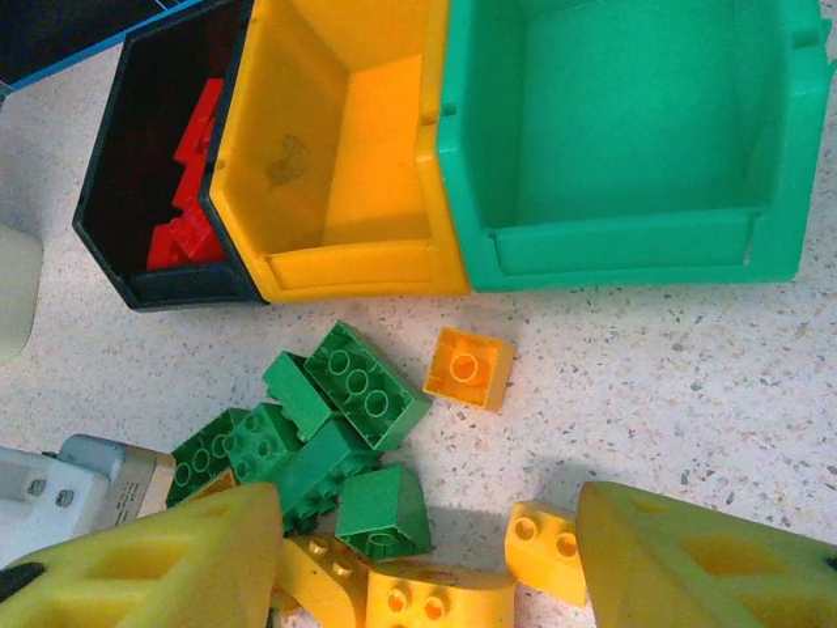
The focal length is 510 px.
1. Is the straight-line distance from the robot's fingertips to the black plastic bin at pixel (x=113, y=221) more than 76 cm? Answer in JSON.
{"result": false}
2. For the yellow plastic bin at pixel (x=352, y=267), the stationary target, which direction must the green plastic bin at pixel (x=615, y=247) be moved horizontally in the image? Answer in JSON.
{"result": "left"}
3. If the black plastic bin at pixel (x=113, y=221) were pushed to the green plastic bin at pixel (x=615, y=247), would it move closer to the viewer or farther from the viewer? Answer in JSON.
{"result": "closer"}
